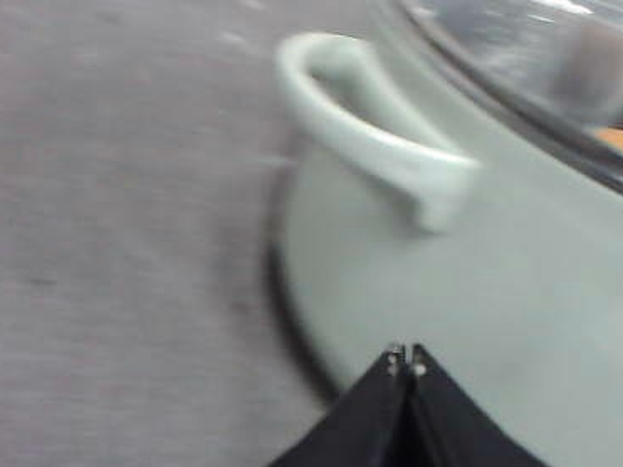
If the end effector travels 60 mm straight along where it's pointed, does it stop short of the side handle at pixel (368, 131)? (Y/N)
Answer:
Y
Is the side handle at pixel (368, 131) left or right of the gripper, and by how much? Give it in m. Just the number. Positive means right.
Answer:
-0.010
